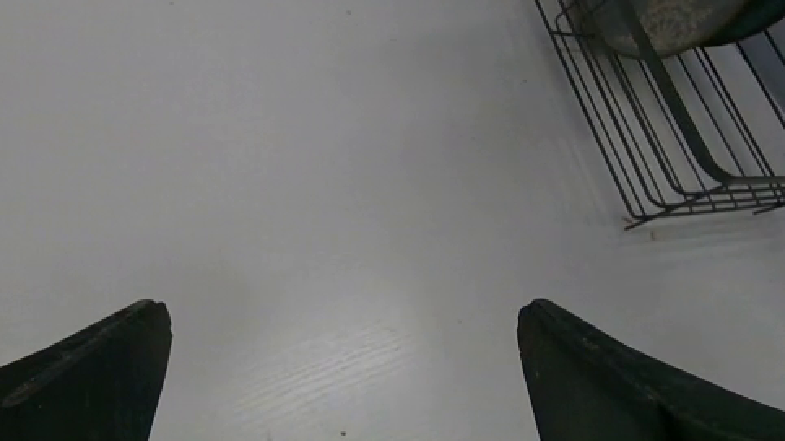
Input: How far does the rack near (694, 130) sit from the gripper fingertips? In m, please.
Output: I estimate 0.422 m.
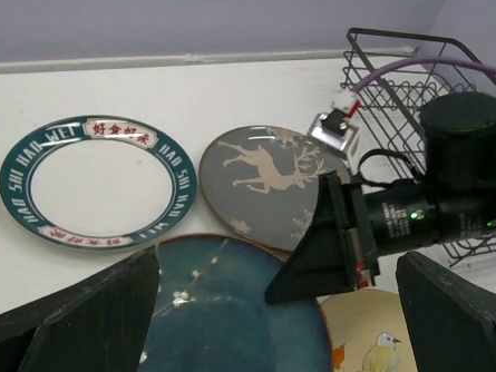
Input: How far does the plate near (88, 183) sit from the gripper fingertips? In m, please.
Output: I estimate 0.406 m.
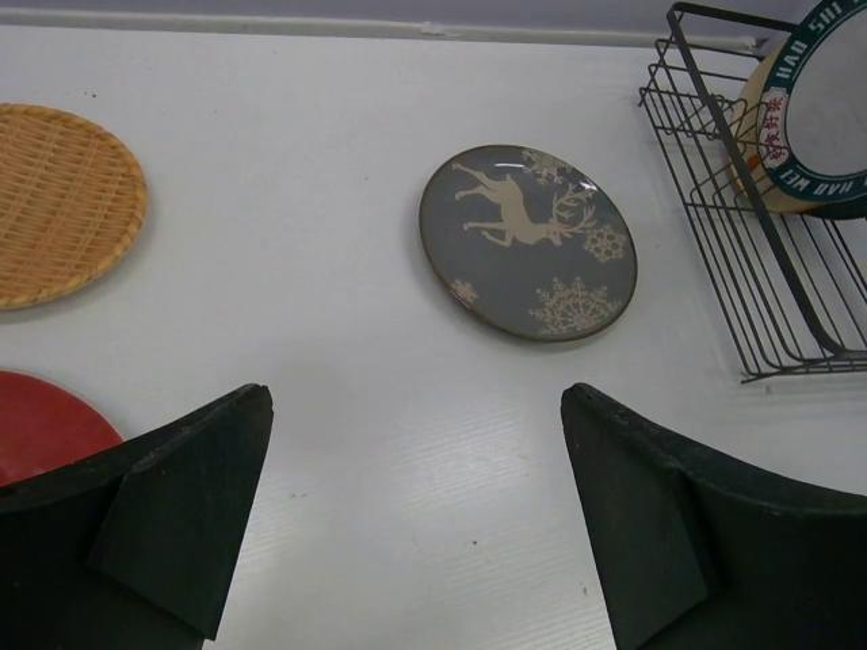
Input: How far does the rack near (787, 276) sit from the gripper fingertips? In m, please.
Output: I estimate 0.410 m.
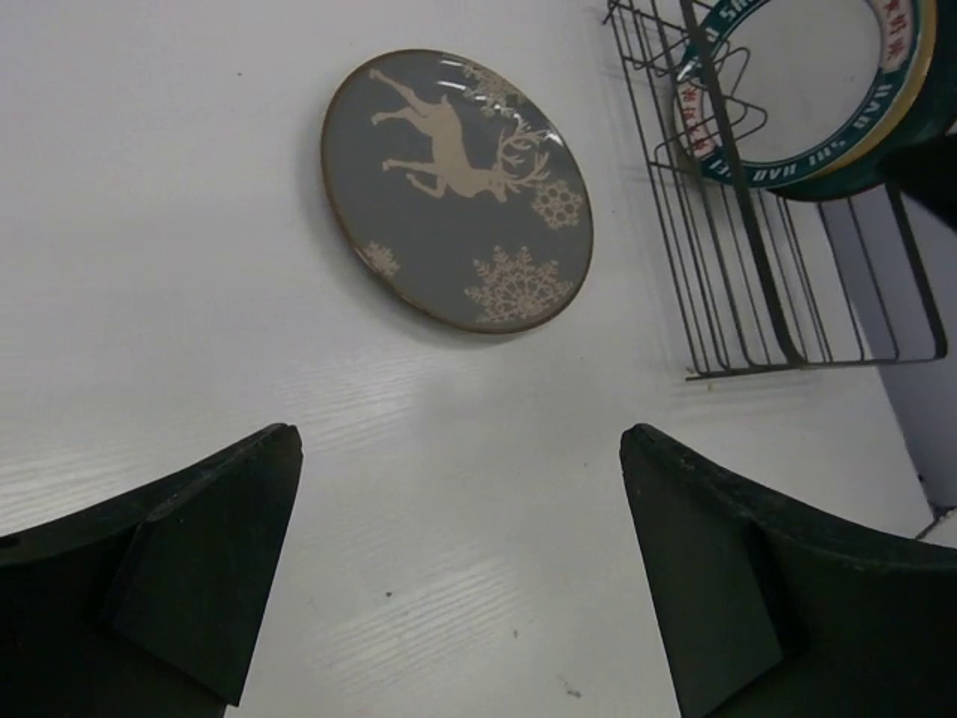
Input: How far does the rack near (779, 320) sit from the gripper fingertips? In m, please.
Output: I estimate 0.337 m.
